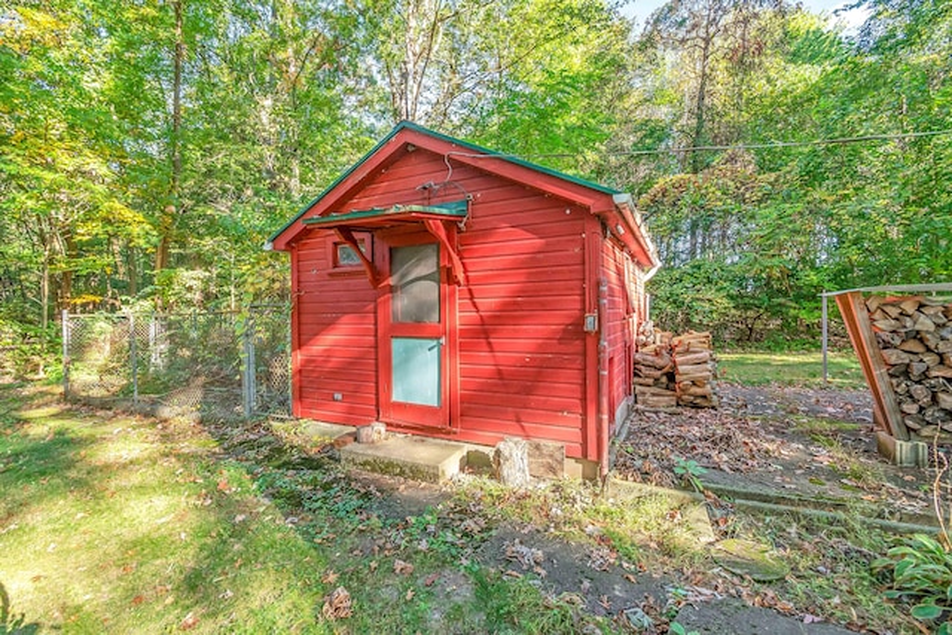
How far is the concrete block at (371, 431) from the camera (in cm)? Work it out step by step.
Opposite edges: (356, 432), (386, 432)
Physical span ≈ 37.7 cm
Span in the image = 386 - 356 = 30 px
Focal length ≈ 400 px
Distance = focal length · physical span / span in the image = 400 · 37.7 / 30 = 502.7 cm
